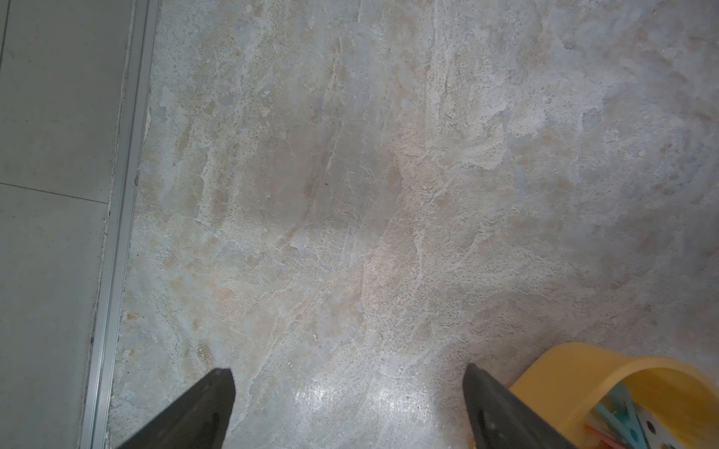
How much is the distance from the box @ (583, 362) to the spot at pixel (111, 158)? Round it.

It's about 40 cm.

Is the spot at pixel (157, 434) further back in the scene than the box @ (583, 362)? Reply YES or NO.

NO

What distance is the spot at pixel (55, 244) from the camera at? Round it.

I'd say 21 cm.

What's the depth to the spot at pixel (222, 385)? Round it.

9 cm, roughly.

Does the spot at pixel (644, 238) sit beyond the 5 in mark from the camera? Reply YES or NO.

YES

